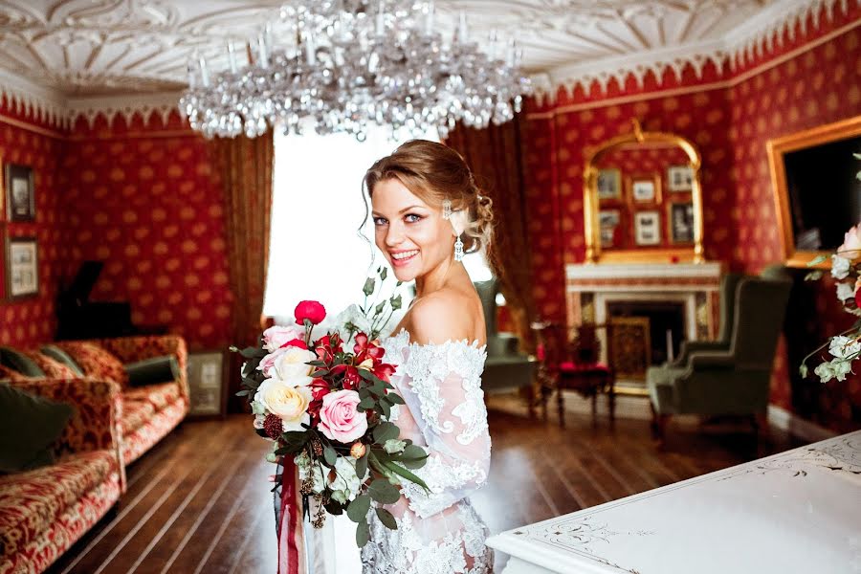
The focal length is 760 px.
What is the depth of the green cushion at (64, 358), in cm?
559.4
